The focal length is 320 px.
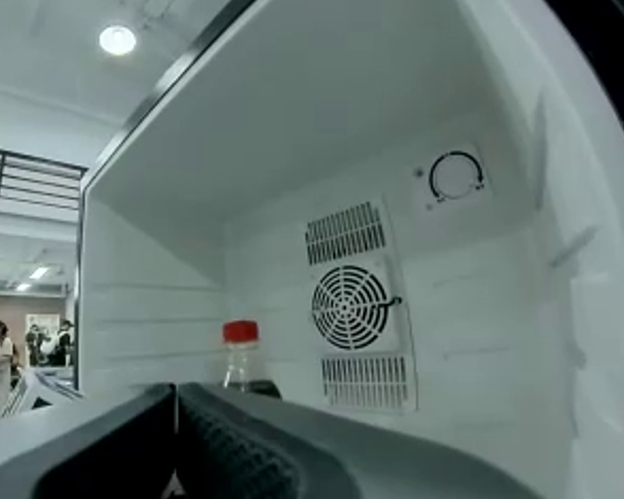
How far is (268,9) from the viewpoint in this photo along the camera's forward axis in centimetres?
14.9

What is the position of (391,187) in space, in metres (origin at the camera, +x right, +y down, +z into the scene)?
(0.079, -0.058, 0.327)

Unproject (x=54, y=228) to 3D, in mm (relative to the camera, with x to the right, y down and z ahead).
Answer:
(-3364, -255, 3307)

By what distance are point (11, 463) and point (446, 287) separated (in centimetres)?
30.7

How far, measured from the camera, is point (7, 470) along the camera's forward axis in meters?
0.038

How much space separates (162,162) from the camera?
265 millimetres

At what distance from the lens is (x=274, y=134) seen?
0.871 feet

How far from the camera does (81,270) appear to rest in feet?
0.894

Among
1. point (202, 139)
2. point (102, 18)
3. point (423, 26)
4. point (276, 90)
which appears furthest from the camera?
point (102, 18)

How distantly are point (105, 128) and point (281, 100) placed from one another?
539.6cm

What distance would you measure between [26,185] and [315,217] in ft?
14.993

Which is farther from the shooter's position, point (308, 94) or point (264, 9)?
point (308, 94)

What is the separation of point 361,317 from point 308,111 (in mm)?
195

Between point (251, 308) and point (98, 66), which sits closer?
point (251, 308)

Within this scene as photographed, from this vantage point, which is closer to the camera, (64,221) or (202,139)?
(202,139)

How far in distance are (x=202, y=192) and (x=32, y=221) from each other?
4.367 metres

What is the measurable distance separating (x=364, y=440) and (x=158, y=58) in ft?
15.805

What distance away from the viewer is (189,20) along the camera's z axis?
3.222m

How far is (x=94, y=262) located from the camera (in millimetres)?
285

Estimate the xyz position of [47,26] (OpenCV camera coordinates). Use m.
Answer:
(-2.904, -2.769, 2.407)

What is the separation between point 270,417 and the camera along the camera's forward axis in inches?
3.42

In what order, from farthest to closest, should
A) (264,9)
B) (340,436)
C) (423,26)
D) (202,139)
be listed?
(202,139), (423,26), (264,9), (340,436)

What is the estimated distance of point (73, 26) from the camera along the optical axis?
8.512ft
